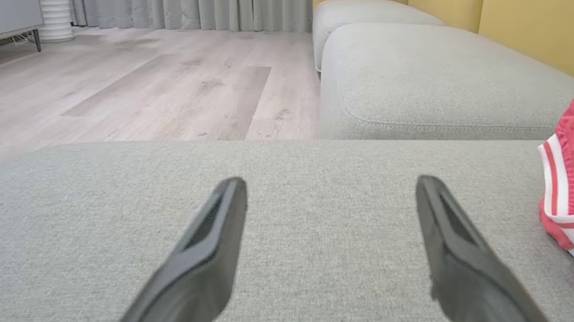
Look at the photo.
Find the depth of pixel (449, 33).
roughly 1356 mm
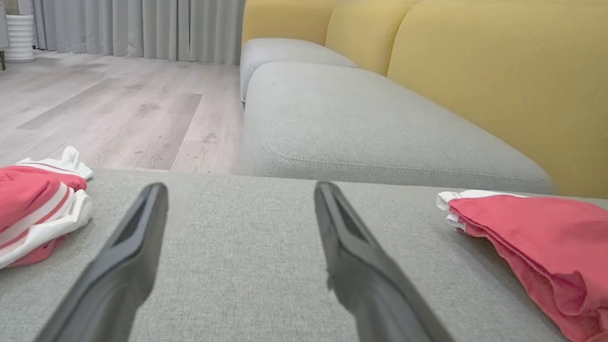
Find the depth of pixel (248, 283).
roughly 267 mm
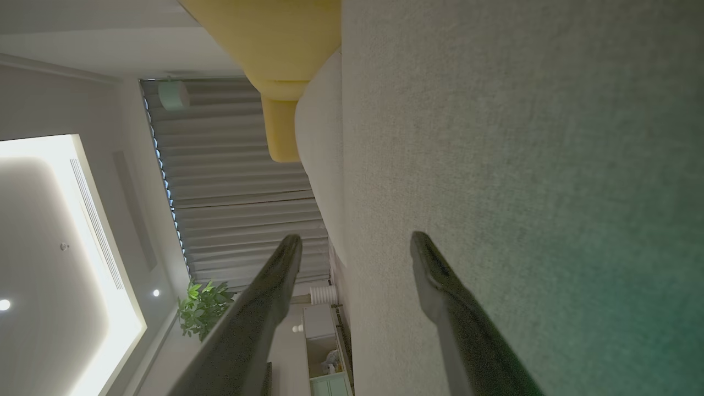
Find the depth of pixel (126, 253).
roughly 3083 mm
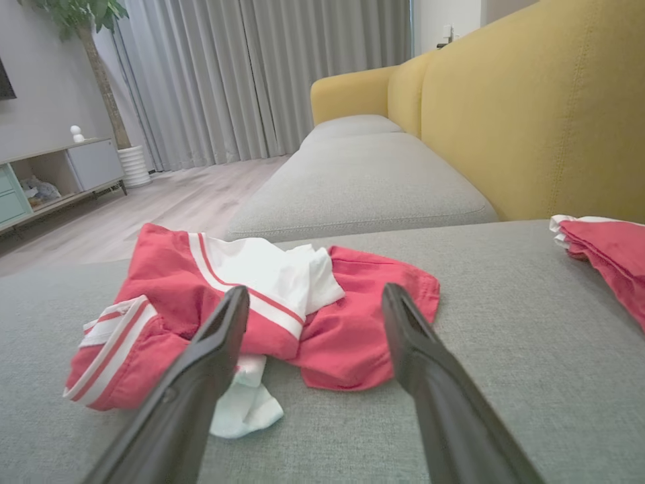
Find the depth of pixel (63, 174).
roughly 2403 mm
